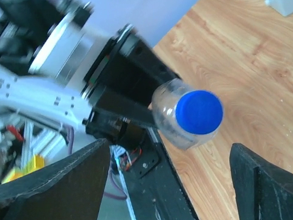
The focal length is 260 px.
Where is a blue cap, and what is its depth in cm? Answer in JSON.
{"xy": [198, 112], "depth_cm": 16.7}
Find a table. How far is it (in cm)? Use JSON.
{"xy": [288, 79], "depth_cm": 45.4}
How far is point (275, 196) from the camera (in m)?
0.076
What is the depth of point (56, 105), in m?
0.497
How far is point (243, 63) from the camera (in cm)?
53.6
